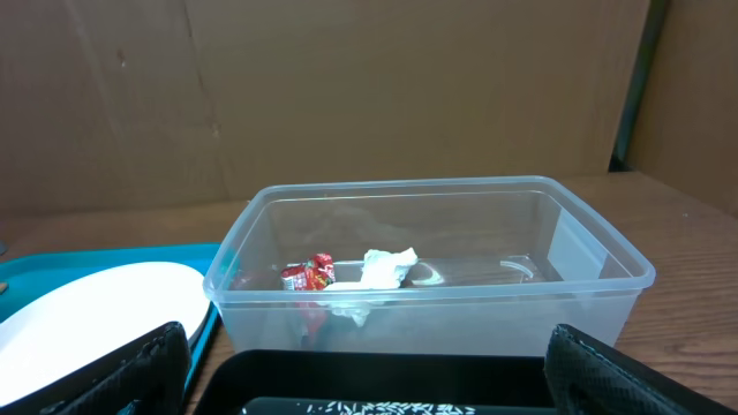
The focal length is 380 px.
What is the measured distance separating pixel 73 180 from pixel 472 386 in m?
0.64

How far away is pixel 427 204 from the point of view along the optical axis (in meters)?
0.41

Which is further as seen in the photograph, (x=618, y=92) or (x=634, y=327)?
(x=618, y=92)

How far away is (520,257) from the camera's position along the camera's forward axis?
1.366 feet

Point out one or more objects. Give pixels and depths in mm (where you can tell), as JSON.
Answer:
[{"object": "clear tub", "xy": [427, 300]}, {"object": "red wrapper", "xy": [308, 274], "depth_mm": 385}]

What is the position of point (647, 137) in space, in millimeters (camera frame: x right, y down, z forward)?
(443, -107, 582)

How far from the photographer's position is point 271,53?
1.692ft

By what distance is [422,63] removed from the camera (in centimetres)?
53.4

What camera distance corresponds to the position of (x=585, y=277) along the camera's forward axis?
1.023 feet

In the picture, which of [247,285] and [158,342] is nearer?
[158,342]

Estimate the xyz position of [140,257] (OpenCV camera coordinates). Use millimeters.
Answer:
(-275, 63, 453)

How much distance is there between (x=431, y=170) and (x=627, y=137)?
1.072 ft

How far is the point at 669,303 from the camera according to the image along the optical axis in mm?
336

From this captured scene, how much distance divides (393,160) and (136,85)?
0.39m

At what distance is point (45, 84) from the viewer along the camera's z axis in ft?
1.69

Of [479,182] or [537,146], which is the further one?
[537,146]

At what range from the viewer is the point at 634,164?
0.61 m

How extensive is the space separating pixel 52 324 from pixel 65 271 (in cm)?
12.1
